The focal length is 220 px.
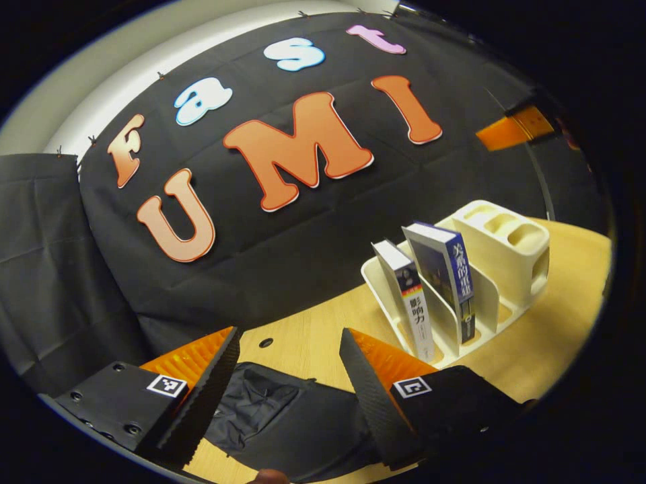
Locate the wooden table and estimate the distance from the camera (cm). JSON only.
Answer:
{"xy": [323, 323], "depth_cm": 64.2}

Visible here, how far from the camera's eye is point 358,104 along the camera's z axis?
56.0 centimetres

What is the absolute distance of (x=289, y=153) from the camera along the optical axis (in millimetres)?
575

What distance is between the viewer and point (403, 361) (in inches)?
3.97

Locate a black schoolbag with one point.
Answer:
[289,420]

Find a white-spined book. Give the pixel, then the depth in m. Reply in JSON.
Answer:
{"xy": [416, 305], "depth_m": 0.288}

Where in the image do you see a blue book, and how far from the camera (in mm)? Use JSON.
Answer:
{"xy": [454, 275], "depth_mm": 285}

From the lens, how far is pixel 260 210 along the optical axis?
62.5cm

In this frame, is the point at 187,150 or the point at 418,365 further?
the point at 187,150

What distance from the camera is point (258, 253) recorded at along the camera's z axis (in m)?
0.670

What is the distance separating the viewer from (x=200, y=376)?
0.236 feet

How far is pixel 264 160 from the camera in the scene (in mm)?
574

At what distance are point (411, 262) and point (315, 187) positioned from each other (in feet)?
1.397

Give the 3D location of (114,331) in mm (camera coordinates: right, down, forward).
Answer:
(-826, 426, 485)

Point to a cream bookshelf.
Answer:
(508, 235)

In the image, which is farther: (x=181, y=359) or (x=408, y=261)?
(x=408, y=261)

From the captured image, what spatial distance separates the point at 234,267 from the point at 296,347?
0.365 meters

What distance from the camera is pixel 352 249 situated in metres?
0.703

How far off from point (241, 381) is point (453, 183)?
3.068 ft

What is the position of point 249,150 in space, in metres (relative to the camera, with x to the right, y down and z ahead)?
(-0.206, -0.311, 0.561)

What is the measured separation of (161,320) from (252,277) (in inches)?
20.46

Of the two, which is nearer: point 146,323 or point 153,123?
point 153,123
